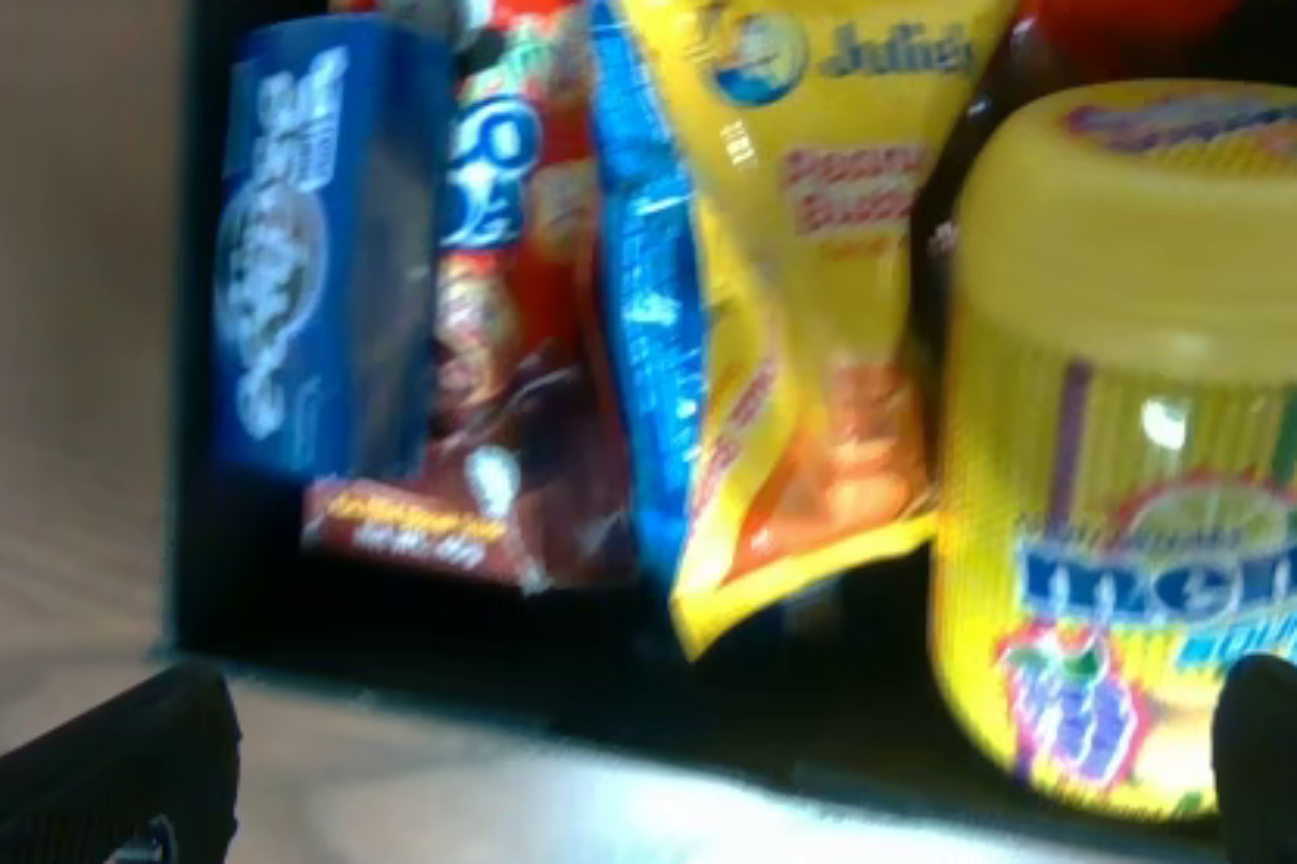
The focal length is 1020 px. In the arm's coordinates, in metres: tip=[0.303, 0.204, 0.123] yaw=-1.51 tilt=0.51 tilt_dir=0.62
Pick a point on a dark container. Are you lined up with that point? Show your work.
Dark container: pixel (805, 715)
Where the gripper would land: (834, 588)
Gap right in the image ≈ -0.005 m
Gap up in the image ≈ -0.022 m
Image right, in the arm's axes = (cos(yaw), sin(yaw)) = (cos(-1.51), sin(-1.51)) = (0.061, -0.998)
Image up, in the arm's axes = (-sin(yaw), cos(yaw)) = (0.998, 0.061)
Move = gap right × image right + gap up × image up = -0.005 × (0.061, -0.998) + (-0.022) × (0.998, 0.061) = (-0.022, 0.004) m
Target = tip + move = (0.303, 0.204) + (-0.022, 0.004) = (0.281, 0.208) m
Length of the move = √((-0.022)² + 0.004²) = 0.022 m
Lined up (within 0.02 m)? 0.022 ≥ 0.02, so no
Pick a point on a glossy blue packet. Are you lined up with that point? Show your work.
Glossy blue packet: pixel (341, 104)
Where the gripper would land: (834, 588)
Gap right in the image ≈ -0.078 m
Gap up in the image ≈ 0.077 m
Image right, in the arm's axes = (cos(yaw), sin(yaw)) = (cos(-1.51), sin(-1.51)) = (0.061, -0.998)
Image up, in the arm's axes = (-sin(yaw), cos(yaw)) = (0.998, 0.061)
Move = gap right × image right + gap up × image up = -0.078 × (0.061, -0.998) + 0.077 × (0.998, 0.061) = (0.072, 0.083) m
Target = tip + move = (0.303, 0.204) + (0.072, 0.083) = (0.375, 0.287) m
Length of the move = √(0.072² + 0.083²) = 0.110 m
Lined up (within 0.02 m)? 0.110 ≥ 0.02, so no
